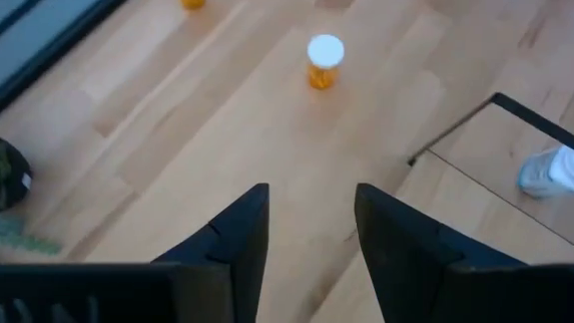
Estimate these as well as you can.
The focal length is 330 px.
Query: If the white cap located at column 326, row 51 slid into the small white-capped bottle located at column 557, row 172, which way would the small white-capped bottle located at column 557, row 172 get knocked from the camera's view, left or right?
Result: right
Query: If x were measured rightward from the left edge, which of the small white-capped bottle located at column 557, row 172 and the image centre would have the higher x, the object or the centre?
Result: the object
Query: Trimming the image from the top edge downward, which of the white cap located at column 326, row 51 or the small white-capped bottle located at column 557, row 172 stays visible longer?
Result: the small white-capped bottle
Query: Pulling a blind down over this picture from the top, which disappears first: the small white-capped bottle located at column 557, row 172 or the white cap located at column 326, row 51?
Result: the white cap
Query: Hand placement for shoving the white cap located at column 326, row 51 away from the gripper: right or left side of it, from the camera's view?
Result: left
